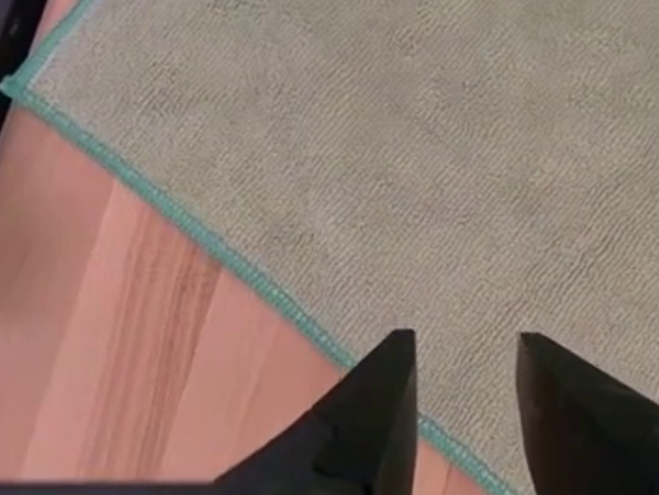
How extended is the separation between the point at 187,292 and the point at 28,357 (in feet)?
0.19

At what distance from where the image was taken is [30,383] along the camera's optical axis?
22.3 cm

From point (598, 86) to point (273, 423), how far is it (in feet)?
0.56

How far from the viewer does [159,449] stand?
21.8 cm

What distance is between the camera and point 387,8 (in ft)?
0.77

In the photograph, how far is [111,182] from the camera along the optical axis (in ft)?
0.77

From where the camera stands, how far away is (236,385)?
0.716 feet

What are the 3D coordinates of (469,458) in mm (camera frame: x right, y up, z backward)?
(49, -73, -203)

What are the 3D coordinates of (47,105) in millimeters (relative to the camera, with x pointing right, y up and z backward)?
(-103, 52, -241)

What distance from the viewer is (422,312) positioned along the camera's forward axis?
0.702 ft

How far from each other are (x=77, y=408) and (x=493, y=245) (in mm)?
157

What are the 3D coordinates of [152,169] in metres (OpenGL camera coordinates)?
(-0.065, 0.029, -0.236)

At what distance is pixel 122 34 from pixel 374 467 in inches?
8.94

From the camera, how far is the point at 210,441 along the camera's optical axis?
21.6 centimetres

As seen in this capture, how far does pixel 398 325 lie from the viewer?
0.704 ft

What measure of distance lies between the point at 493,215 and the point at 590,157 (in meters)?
0.04

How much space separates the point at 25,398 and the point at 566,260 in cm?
19.7

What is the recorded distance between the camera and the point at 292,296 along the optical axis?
223 millimetres
